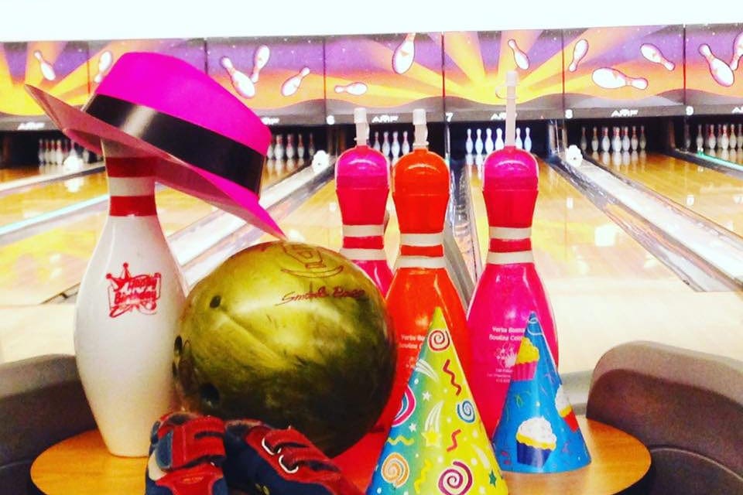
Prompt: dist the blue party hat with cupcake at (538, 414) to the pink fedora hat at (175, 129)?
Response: 48 centimetres

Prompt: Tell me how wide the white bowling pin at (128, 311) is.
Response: 11 centimetres

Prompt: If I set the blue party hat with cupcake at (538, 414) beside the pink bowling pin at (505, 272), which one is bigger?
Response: the pink bowling pin

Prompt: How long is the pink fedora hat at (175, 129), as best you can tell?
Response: 32 centimetres

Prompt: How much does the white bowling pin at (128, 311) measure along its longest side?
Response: 32 centimetres

